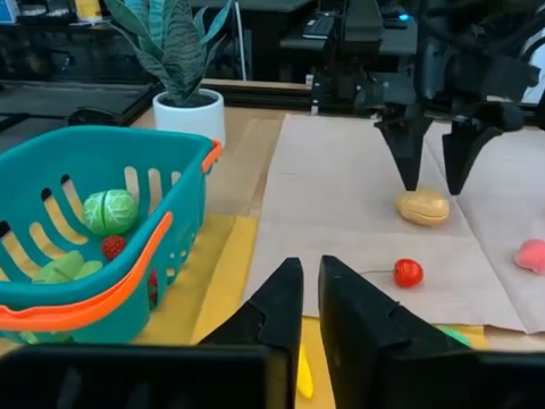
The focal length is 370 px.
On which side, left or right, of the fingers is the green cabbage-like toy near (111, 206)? left
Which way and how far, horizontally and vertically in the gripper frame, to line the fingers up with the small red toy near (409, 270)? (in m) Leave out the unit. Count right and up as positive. (0.11, -0.10)
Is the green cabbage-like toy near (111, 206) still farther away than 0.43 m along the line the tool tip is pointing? nope
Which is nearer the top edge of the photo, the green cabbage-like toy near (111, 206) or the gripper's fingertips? the green cabbage-like toy near (111, 206)
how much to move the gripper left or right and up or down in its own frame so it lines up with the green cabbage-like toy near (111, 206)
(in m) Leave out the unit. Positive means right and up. (-0.17, -0.06)
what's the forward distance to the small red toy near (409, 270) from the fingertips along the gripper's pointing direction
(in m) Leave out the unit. 0.18
